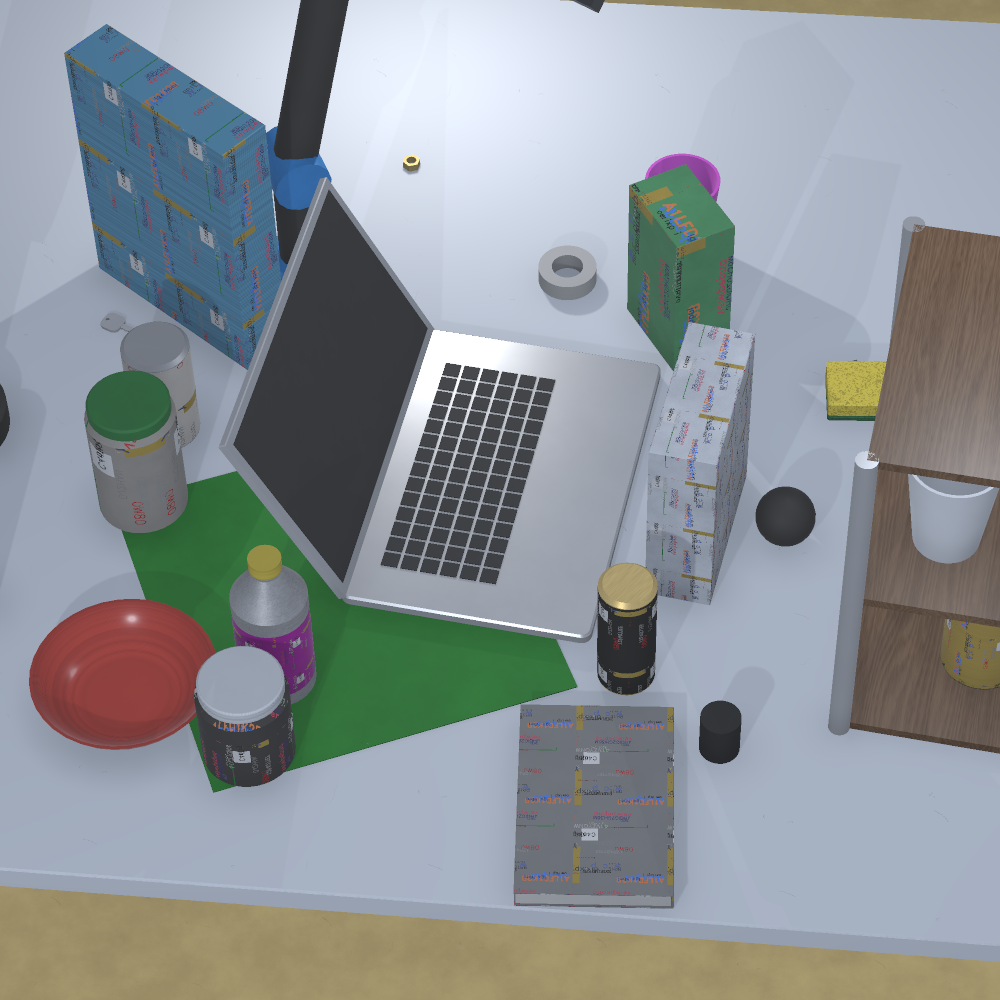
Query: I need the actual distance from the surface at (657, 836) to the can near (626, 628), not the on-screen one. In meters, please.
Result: 0.19
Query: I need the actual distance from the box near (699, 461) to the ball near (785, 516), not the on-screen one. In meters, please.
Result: 0.18
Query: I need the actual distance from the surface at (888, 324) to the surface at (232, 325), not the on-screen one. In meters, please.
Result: 0.66
